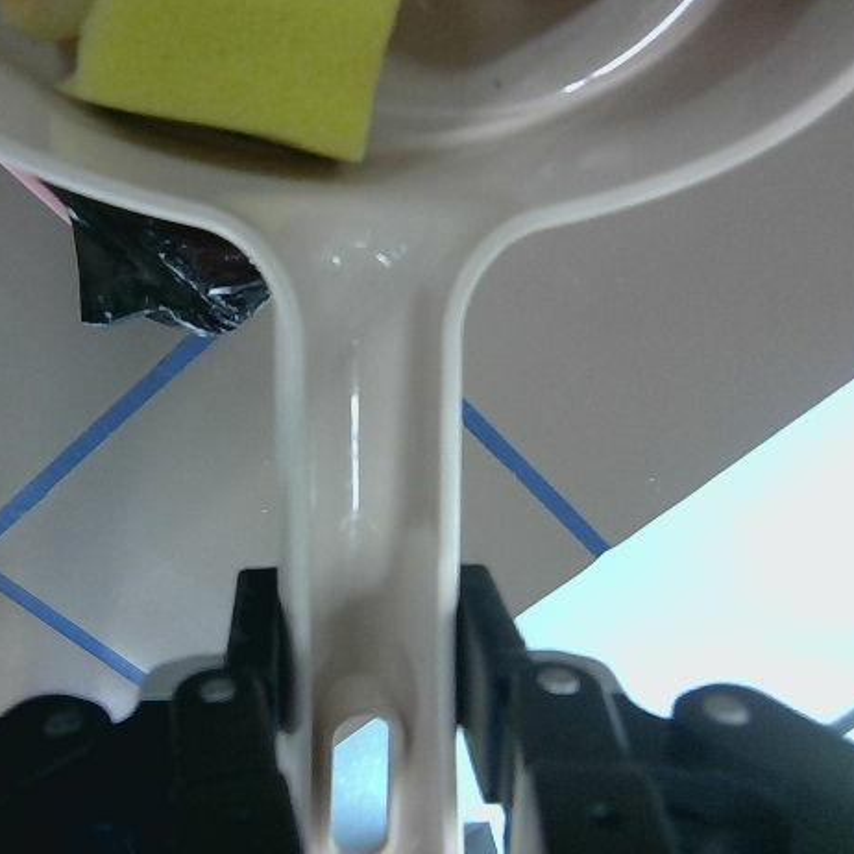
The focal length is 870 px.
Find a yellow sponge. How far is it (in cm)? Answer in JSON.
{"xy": [259, 50], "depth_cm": 16.2}
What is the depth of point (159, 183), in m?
0.163
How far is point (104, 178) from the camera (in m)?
0.160
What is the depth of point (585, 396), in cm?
42.4
